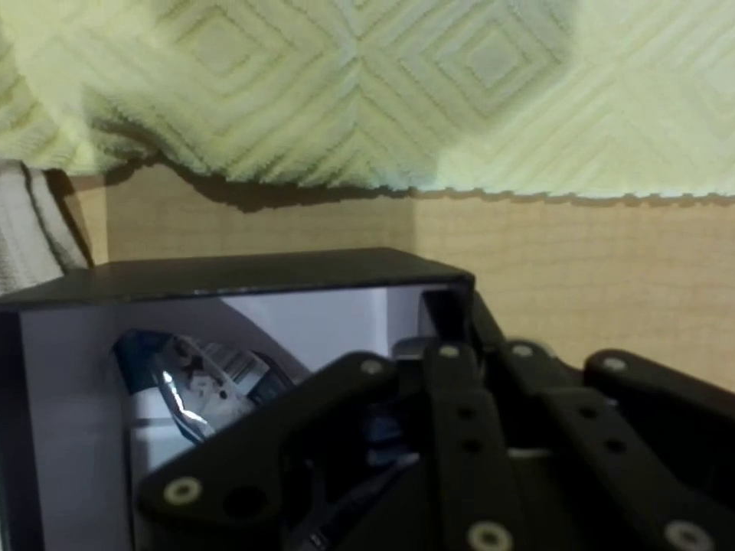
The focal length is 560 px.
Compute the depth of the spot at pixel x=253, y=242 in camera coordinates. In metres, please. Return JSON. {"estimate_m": 0.240}
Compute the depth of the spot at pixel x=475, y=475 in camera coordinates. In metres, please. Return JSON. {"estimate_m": 0.081}
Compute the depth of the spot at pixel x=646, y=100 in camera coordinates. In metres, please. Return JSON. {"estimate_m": 0.249}
